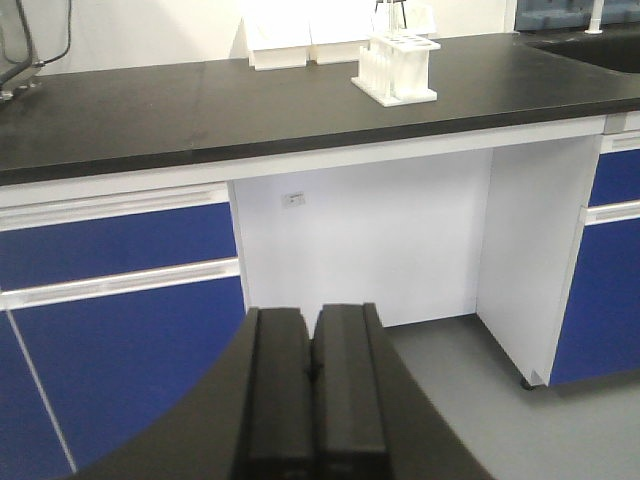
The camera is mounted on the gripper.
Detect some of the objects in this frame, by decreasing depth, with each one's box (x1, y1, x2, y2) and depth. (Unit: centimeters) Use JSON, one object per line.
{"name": "black sink", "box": [530, 29, 640, 73], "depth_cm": 134.9}
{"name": "white box", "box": [243, 0, 311, 70], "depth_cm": 129.6}
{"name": "white wall outlet", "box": [282, 192, 306, 208], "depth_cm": 123.6}
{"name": "blue cabinet", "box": [551, 219, 640, 383], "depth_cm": 109.8}
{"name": "blue cabinet", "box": [14, 277, 244, 467], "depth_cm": 92.4}
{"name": "white plastic rack", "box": [352, 31, 441, 107], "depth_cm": 89.4}

